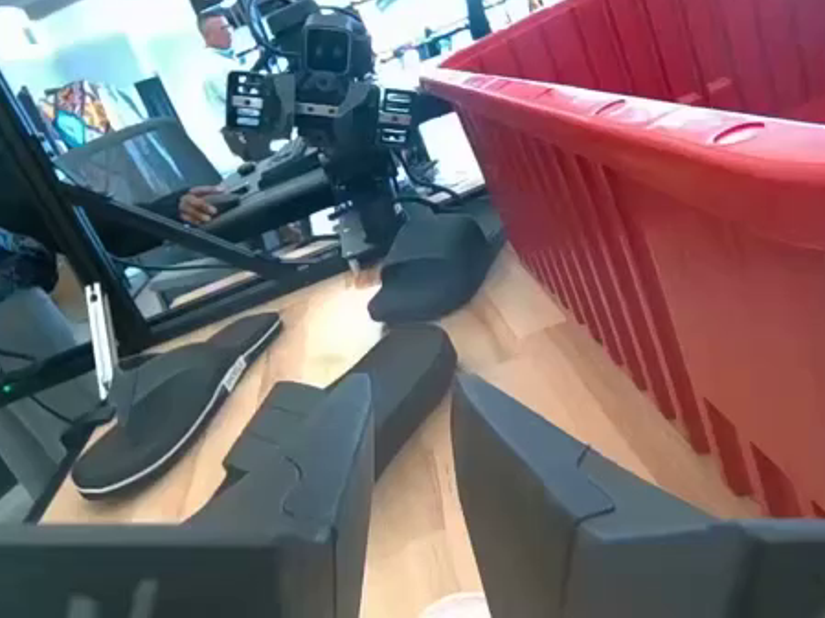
left or right to line up w/ the bin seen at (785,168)?
Answer:
Measured against the claw, the bin lies right.
How far does the hand need to go straight ahead to be even with the bin (meters)?
Answer:
Moving straight along its axis, the tool tip reaches the level of the bin after 0.022 metres.
In the wrist-mounted camera's picture, how far above or below the tool's aim does the bin appear (meters)?
Answer:
Relative to where the jaws point in the wrist view, the bin is 0.037 metres up.
